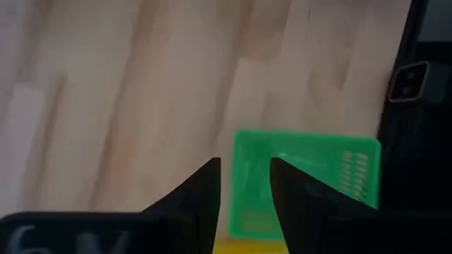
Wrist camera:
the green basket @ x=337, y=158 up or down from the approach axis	down
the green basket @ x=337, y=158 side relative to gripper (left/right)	right
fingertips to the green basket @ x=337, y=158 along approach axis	14.3 centimeters
